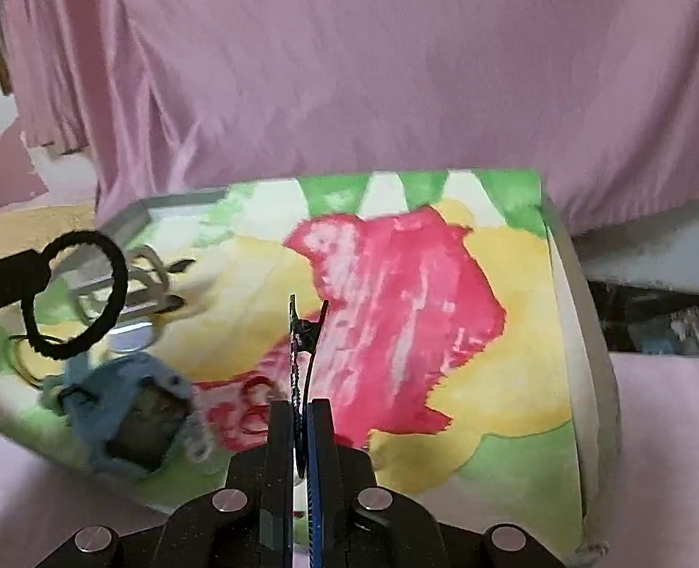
Estimate depth: the tray at column 584, row 320. Give it in centimeters. Leave out the unit.
=> 18.7
distance from camera to pixel column 192, row 20, in centimeters? Leave out the unit.
=> 75.4
which is deeper pixel column 541, row 372 or pixel column 547, row 125
=> pixel column 547, row 125
For pixel column 137, row 447 and pixel column 125, row 101, which is farther from the camera?
=> pixel column 125, row 101
Range to pixel column 369, row 81, in centimeters? Leave out the unit.
=> 80.5
Pixel column 530, row 350 is how far from the camera, in centimeters? Leave out the unit.
=> 20.8
